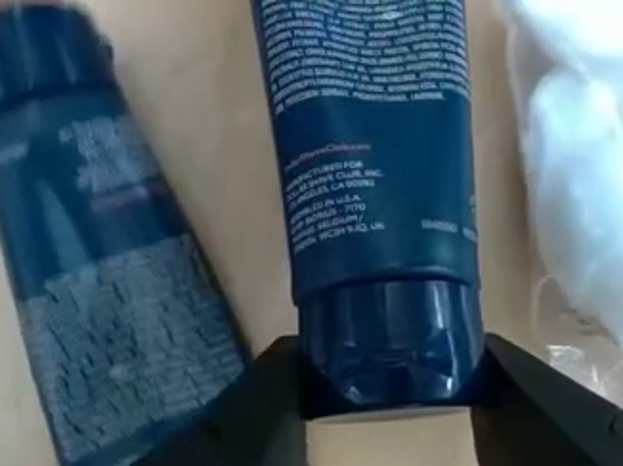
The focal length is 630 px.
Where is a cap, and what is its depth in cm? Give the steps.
Position in the image: (383, 337)
Edge pixels: (304, 350), (482, 336)
Size in pixels = √((482 − 304)² + (350 − 336)²) = 179 px
Actual size ≈ 2.5 cm
Distance = focal length × actual size / size in pixels = 630 × 2.5 / 179 = 8.8 cm
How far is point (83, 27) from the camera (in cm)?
11.5
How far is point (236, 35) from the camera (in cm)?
13.9
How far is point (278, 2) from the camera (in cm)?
9.7
